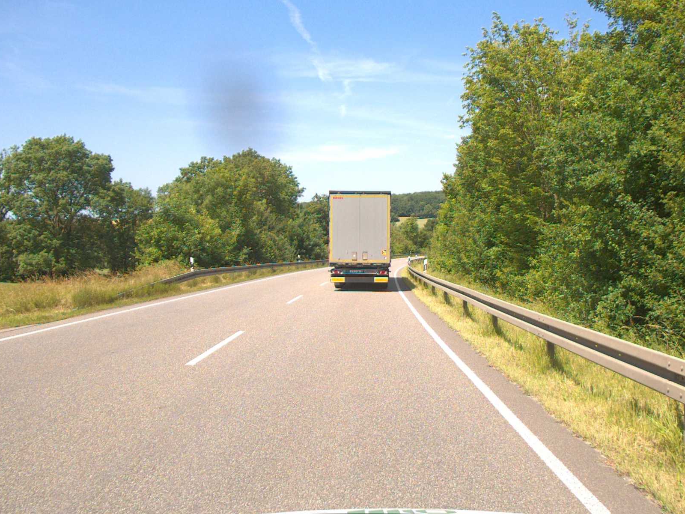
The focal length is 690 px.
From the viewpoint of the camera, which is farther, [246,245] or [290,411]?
[246,245]

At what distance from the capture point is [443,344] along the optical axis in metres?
11.8

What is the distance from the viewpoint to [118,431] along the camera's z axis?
237 inches

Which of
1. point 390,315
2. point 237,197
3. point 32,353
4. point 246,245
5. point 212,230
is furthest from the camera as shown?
point 237,197

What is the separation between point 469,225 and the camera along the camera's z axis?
129 feet

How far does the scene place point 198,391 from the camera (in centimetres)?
770

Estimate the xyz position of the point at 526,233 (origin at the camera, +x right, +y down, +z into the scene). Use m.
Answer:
(7.25, -0.88, 26.98)

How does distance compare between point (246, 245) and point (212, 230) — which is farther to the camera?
point (246, 245)

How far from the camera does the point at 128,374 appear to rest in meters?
8.92

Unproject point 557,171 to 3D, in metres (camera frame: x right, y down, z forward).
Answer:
(4.77, -1.81, 15.18)

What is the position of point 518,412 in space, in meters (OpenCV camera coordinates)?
(1.71, 1.44, 6.69)

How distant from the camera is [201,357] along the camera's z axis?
10.2 meters

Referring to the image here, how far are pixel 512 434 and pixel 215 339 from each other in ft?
24.4

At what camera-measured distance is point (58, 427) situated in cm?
619

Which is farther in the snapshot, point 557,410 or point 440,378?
point 440,378

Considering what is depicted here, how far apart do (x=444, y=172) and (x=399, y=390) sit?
194ft

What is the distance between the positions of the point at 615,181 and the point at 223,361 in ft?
26.9

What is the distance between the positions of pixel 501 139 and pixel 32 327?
2029cm

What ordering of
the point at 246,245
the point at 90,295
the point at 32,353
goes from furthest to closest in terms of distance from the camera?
1. the point at 246,245
2. the point at 90,295
3. the point at 32,353

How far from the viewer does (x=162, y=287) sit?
24150 mm

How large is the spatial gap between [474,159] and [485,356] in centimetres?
2685

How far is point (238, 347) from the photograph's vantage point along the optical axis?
37.3 feet

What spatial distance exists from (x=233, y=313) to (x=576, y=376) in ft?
35.4
